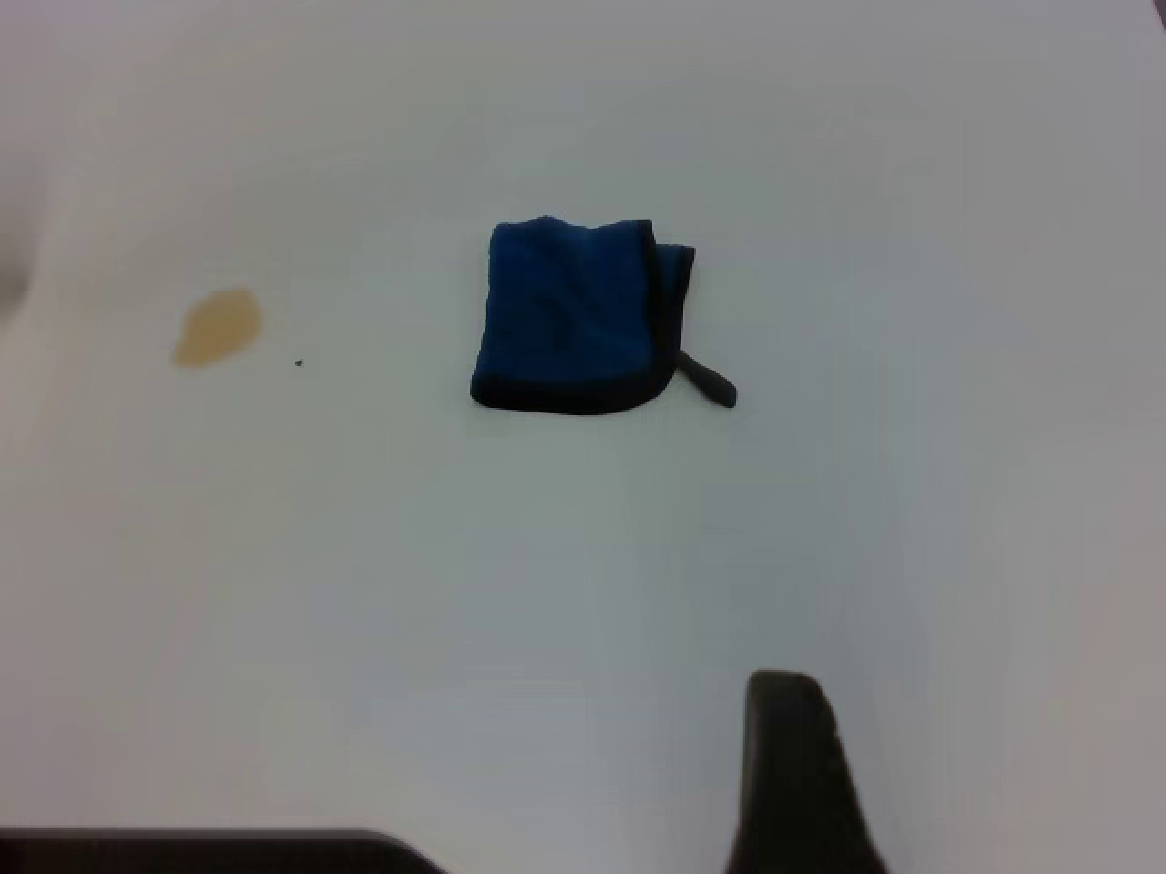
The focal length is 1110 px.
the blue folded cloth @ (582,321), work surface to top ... 18 mm
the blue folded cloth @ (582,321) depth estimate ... 587 mm
